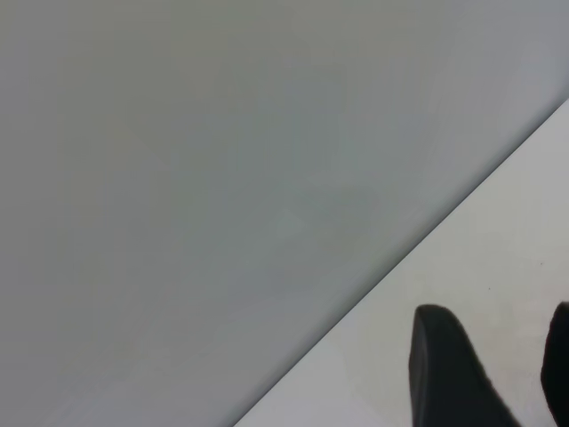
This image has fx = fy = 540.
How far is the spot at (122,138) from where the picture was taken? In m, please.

0.323 m.

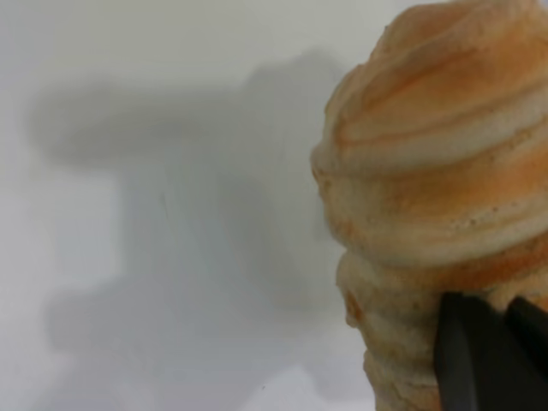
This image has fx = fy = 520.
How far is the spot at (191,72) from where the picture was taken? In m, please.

0.205 m.

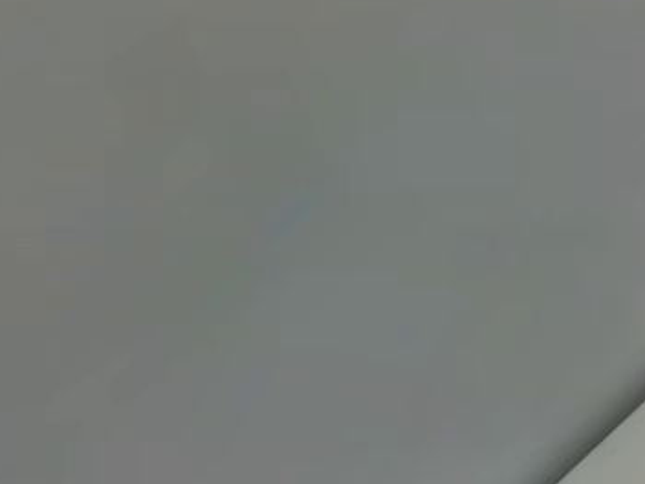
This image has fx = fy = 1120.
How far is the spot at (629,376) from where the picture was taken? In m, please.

0.575 m.

